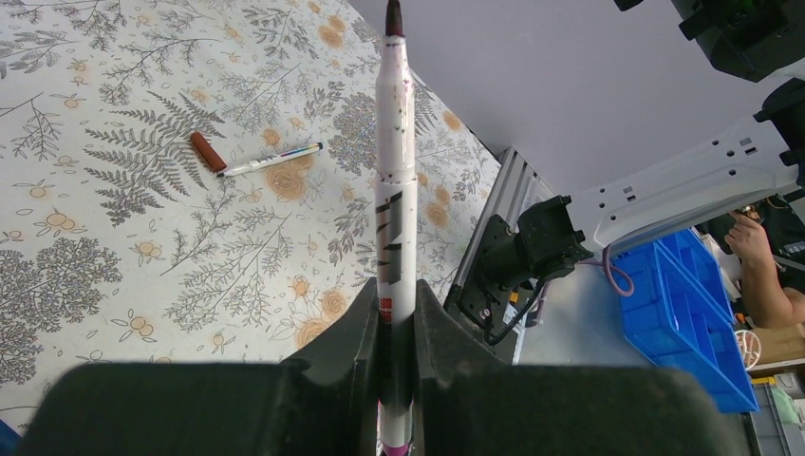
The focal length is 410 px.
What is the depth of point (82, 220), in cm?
30.5
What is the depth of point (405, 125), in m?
0.087
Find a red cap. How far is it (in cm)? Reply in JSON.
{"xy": [206, 153], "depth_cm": 38.3}
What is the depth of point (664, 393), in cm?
3.2
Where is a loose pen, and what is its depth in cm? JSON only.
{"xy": [271, 161], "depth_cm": 42.5}
